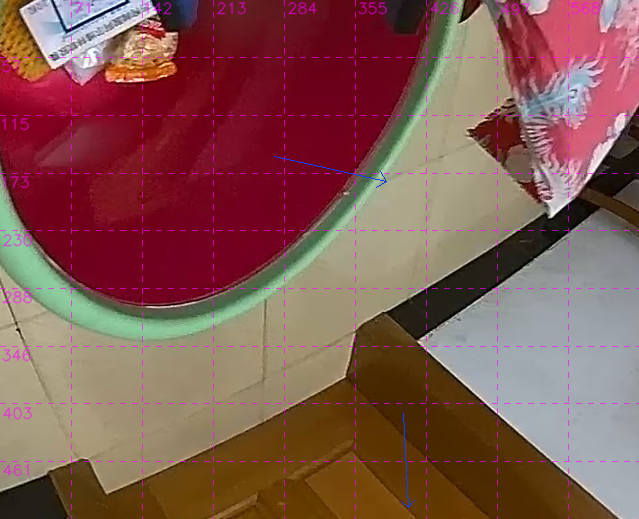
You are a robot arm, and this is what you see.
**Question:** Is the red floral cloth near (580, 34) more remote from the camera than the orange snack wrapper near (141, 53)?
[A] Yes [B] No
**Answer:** B

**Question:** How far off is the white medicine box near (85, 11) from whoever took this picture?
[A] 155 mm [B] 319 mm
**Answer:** B

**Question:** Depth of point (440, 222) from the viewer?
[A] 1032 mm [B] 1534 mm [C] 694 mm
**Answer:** B

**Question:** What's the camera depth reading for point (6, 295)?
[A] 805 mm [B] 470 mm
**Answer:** A

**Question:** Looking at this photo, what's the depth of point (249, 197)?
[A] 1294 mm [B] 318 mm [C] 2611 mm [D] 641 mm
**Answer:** B

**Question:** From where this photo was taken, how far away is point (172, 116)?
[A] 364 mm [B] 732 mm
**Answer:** A

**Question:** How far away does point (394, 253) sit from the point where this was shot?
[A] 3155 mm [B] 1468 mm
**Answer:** B

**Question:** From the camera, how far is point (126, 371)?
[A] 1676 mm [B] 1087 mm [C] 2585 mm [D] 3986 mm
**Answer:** B

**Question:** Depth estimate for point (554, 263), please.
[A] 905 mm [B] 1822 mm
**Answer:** B

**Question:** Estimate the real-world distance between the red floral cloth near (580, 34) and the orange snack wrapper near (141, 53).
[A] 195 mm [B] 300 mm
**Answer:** B

